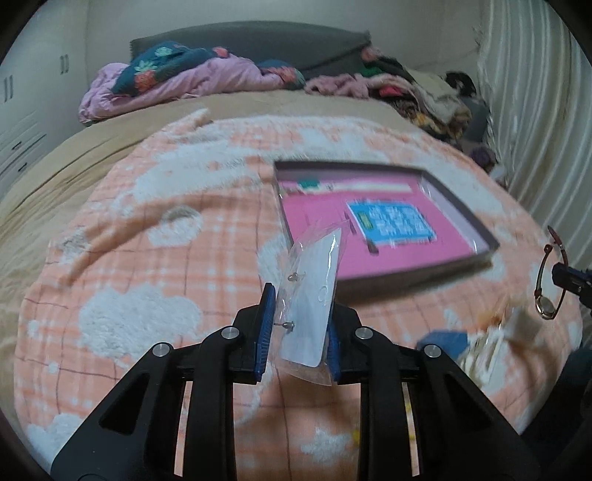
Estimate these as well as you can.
How far off is the surface at 194,302 from whoever took this picture? Tell me briefly.
That's 19.0 centimeters.
If I drew a straight line from the surface at 120,289 to the white earring card at 313,292, how long would it be? Tell me briefly.
It comes to 21.8 centimeters.
Let me know the depth of the surface at 120,289. Tell me briefly.
Looks like 18.6 centimeters.
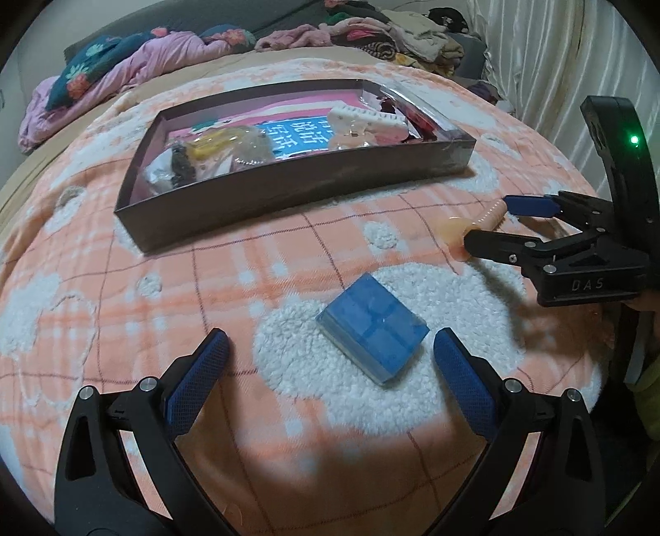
How far off is the peach plaid blanket at 124,313 from whoever took this picture? Tell me briefly.
That's 11.0 centimeters.
If I drew a straight line from the shallow dark tray at 288,202 to the peach plaid blanket at 124,313, how long would it be? Tell me briefly.
It comes to 12.8 centimeters.
Let me know the depth of the surface at 331,118. Tell me briefly.
Looks like 20.3 centimeters.
